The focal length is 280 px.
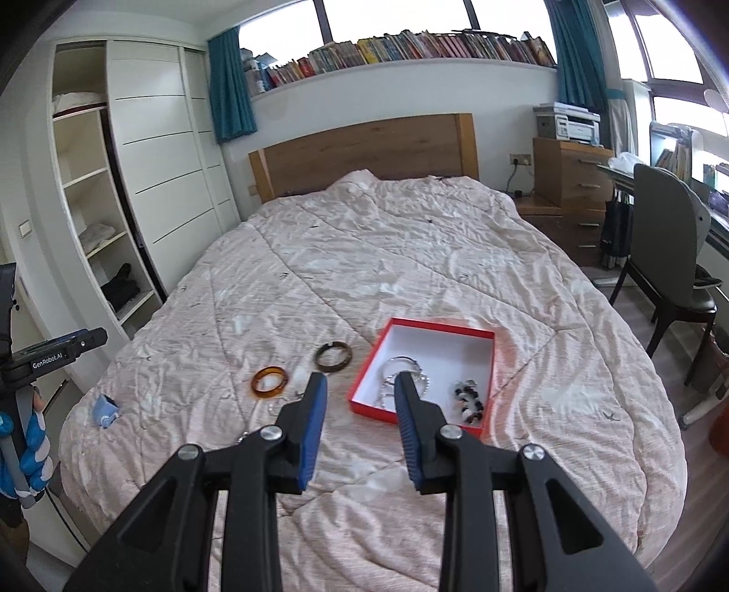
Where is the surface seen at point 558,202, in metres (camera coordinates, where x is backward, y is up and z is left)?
(-1.330, 0.645, -1.227)

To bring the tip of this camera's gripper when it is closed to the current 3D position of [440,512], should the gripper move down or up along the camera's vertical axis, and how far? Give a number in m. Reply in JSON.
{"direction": "down", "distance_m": 0.211}

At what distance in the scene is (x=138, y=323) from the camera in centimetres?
126.2

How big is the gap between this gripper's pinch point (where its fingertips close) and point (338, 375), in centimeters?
38.0

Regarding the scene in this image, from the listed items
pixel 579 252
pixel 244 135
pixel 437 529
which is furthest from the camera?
pixel 244 135

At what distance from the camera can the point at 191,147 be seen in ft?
4.512

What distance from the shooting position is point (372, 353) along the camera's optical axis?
0.484 m

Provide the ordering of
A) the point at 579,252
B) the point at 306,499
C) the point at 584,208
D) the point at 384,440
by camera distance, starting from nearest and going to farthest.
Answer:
1. the point at 306,499
2. the point at 384,440
3. the point at 584,208
4. the point at 579,252

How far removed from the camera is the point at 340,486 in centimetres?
31.7

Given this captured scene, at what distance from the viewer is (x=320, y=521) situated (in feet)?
0.901

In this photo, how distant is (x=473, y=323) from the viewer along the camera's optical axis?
0.528 metres

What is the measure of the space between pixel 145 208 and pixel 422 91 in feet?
5.906

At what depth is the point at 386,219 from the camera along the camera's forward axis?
1165 millimetres

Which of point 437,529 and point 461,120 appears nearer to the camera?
point 437,529

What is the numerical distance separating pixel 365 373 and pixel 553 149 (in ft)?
5.738

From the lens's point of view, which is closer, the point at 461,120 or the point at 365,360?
the point at 365,360

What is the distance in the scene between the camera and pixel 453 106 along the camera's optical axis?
1.413 m

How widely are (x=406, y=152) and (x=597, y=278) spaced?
154.8 cm

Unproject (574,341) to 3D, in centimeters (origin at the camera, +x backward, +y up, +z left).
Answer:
(-41.6, -6.6, -40.6)

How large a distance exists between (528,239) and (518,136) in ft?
4.251

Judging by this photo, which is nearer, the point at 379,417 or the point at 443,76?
the point at 379,417

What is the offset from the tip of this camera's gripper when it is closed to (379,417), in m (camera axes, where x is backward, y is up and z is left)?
(-0.267, -0.130, -0.026)

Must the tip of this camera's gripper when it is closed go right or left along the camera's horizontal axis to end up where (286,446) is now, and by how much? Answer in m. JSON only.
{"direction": "left", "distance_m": 0.023}

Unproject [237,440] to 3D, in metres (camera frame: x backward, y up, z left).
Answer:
(-0.409, -0.231, 0.213)

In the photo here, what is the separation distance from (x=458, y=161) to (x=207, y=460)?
6.347 feet

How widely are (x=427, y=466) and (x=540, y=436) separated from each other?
0.366 m

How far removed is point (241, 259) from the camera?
3.563 ft
